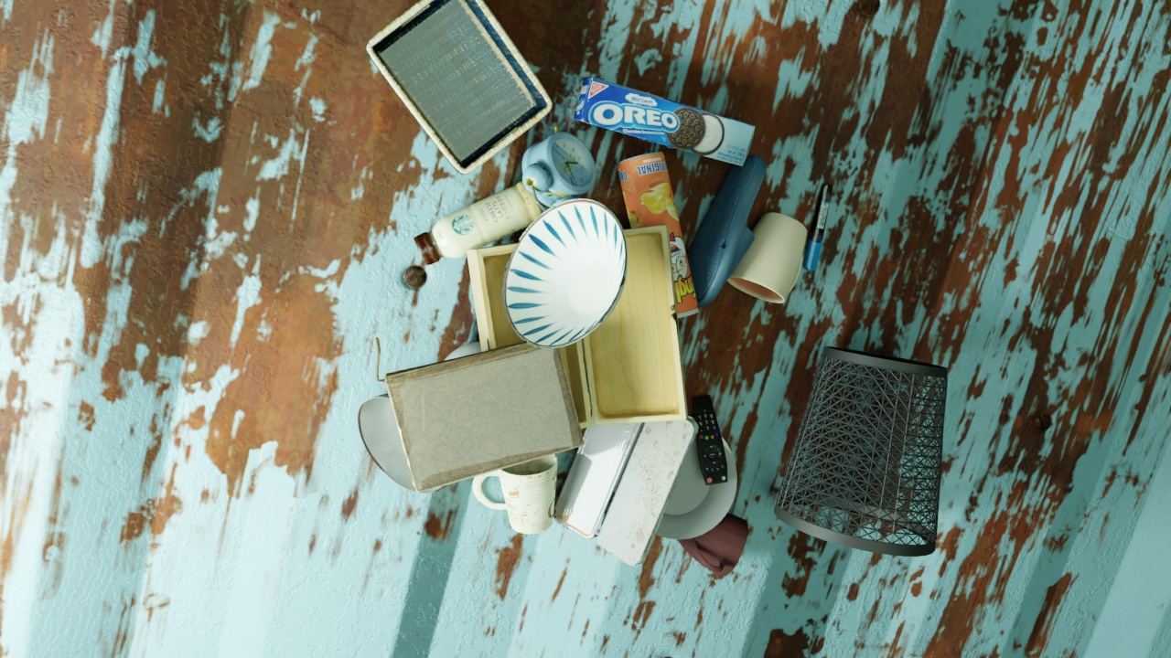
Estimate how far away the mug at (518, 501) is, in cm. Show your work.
Opposite edges: (471, 490), (556, 490)
Physical size across the line of sight ≈ 11.6 cm
Size in pixels = 556 - 471 = 85 px
Focal length ≈ 840 px
Distance = focal length × physical size / size in pixels = 840 × 11.6 / 85 = 114.6 cm
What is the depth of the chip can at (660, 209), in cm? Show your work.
Opposite edges: (640, 154), (678, 317)
Physical size across the line of sight ≈ 21.7 cm
Size in pixels = √((678 - 640)² + (317 - 154)²) = 167 px
Distance = focal length × physical size / size in pixels = 840 × 21.7 / 167 = 109.1 cm
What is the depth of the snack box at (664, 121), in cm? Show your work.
Opposite edges: (577, 98), (749, 148)
Physical size across the line of sight ≈ 23.0 cm
Size in pixels = √((749 - 577)² + (148 - 98)²) = 179 px
Distance = focal length × physical size / size in pixels = 840 × 23.0 / 179 = 107.9 cm
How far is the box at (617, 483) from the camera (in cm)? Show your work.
Opposite edges: (688, 419), (629, 565)
Physical size across the line of sight ≈ 21.5 cm
Size in pixels = √((688 - 629)² + (565 - 419)²) = 157 px
Distance = focal length × physical size / size in pixels = 840 × 21.5 / 157 = 115.0 cm
